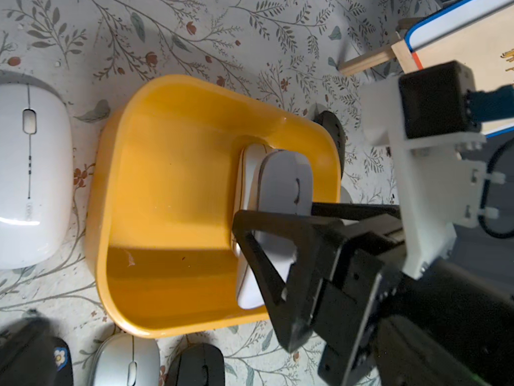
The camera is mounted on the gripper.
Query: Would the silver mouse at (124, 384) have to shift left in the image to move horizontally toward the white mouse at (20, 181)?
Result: yes
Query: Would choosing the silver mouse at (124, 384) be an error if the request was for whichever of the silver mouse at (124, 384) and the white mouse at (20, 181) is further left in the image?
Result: yes
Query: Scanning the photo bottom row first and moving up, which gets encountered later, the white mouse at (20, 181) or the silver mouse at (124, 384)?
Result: the white mouse
